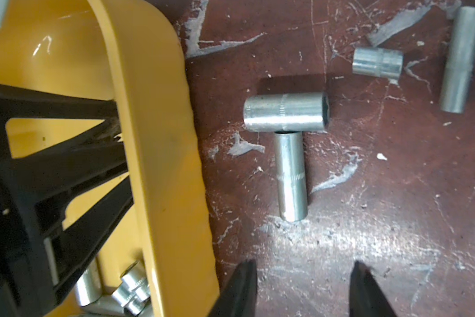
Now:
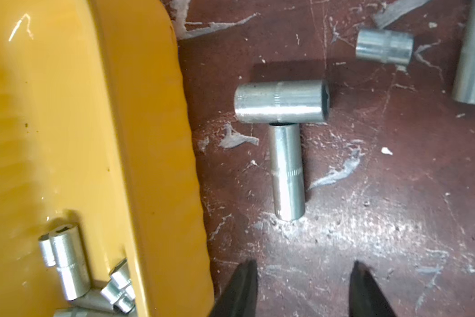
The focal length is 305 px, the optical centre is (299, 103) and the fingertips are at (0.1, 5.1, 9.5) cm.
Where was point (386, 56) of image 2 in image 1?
[379, 70]
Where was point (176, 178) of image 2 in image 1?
[185, 185]
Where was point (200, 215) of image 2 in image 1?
[206, 219]
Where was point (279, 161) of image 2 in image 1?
[284, 167]
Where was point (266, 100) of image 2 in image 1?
[272, 110]
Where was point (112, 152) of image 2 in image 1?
[132, 162]
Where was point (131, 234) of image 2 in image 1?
[148, 236]
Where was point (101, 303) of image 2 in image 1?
[112, 307]
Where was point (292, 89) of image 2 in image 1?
[296, 101]
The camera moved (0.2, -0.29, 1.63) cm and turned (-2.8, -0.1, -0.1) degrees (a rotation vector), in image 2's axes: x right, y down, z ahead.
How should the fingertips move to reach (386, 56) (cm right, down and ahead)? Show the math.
In image 1: (379, 70)
Lens distortion: small
Corrected for the turn = (379, 70) rotated by (2.8, 0.1, 0.1) degrees = (380, 55)
Parallax in x = 380 - 386 = -6 px, too small to triangulate
Depth by eye ~ 13.7 cm
Right of the camera = (x - centre x) * depth / focal length = (386 - 299) * 13.7 / 305 = 3.9 cm
Down from the camera = (y - centre y) * depth / focal length = (56 - 103) * 13.7 / 305 = -2.1 cm
From the fingertips = (right, down, depth) - fingertips = (3.9, -2.1, 13.7) - (0.1, 5.1, 9.5) = (3.8, -7.2, 4.2) cm
If I closed now, would that point be between the fingertips? no
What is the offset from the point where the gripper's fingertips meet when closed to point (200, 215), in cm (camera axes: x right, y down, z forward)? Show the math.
In image 1: (206, 219)
Lens distortion: small
Corrected for the turn = (206, 219) rotated by (2.8, 0.1, 0.1) degrees = (208, 202)
Parallax in y = 202 - 215 = -13 px
Pixels from centre = 202 - 103 = 99 px
Depth = (focal length * move down - pixels from centre * move ahead) / parallax = (305 * (-0.29) - 99 * 1.63) / (-13) = (-88.45 - 161.37) / (-13) = -249.82 / (-13) = 19.2 cm
Right of the camera ~ -6.2 cm
Down from the camera ~ 6.5 cm
From the fingertips = (right, down, depth) - fingertips = (-6.2, 6.5, 19.2) - (0.1, 5.1, 9.5) = (-6.3, 1.4, 9.7) cm
If I closed now, would that point be between the fingertips? no
